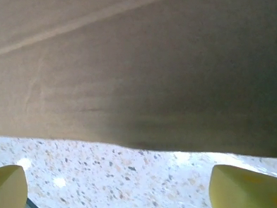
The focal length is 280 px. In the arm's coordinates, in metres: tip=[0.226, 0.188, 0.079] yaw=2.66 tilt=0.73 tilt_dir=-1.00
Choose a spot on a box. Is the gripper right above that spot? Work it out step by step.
Box: pixel (134, 9)
Where the gripper would land: (197, 127)
Offset right in the picture ≈ -0.038 m
Offset up in the picture ≈ 0.065 m
Picture right, in the arm's axes = (cos(yaw), sin(yaw)) = (cos(2.66), sin(2.66)) = (-0.886, 0.463)
Picture up, in the arm's axes = (-sin(yaw), cos(yaw)) = (-0.463, -0.886)
Move = offset right * picture right + offset up * picture up = -0.038 * (-0.886, 0.463) + 0.065 * (-0.463, -0.886) = (0.004, -0.075) m
Goal = tip + move = (0.226, 0.188) + (0.004, -0.075) = (0.230, 0.113) m
Length of the move = sqrt(0.004^2 + (-0.075)^2) = 0.075 m
Lined up (within 0.02 m)? 0.075 >= 0.02, so no
